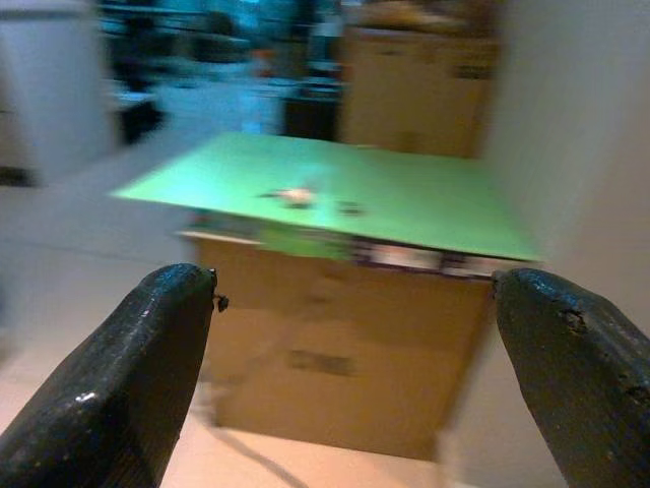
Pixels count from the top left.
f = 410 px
Which is closer to the camera if you compare the spot at (300, 185) and the spot at (178, 393)?
=> spot at (178, 393)
Work out whether the spot at (522, 309) or the spot at (631, 166) is the more distant one.
=> spot at (631, 166)
Tell me the distance from the camera to the spot at (274, 472). Use metres.
=> 0.833
Do you think the spot at (404, 120) or the spot at (548, 397) is closer to the camera?
=> spot at (548, 397)
distance from the spot at (522, 309) to the spot at (631, 166), in metres?
=> 0.446
how far apart the spot at (274, 472) and the spot at (404, 120)
Use metres.
=> 0.799
